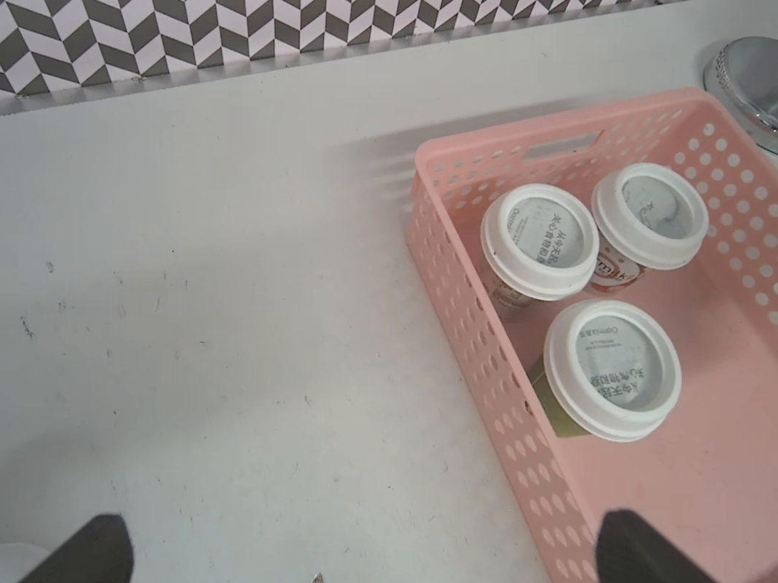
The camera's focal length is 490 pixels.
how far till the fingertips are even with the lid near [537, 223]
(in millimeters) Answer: Estimated 222 mm.
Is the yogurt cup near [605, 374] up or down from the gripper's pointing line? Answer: It's down in the gripper's frame.
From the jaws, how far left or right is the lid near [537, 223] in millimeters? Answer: Estimate: 129 mm to the right.
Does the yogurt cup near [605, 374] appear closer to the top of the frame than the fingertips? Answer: Yes.
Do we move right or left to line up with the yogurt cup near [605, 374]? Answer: Hmm, right.
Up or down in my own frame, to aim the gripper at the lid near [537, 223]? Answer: It's down.
